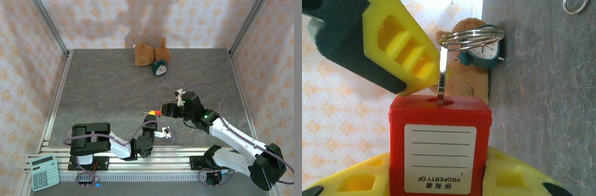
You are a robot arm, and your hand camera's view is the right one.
<question>Left/right offset of the red padlock at <440, 150> with respect to the end effector? (in cm) Reply in plain English.</question>
<answer>Laterally, the red padlock at <440, 150> lies away from the gripper tips by 0.1 centimeters right.</answer>
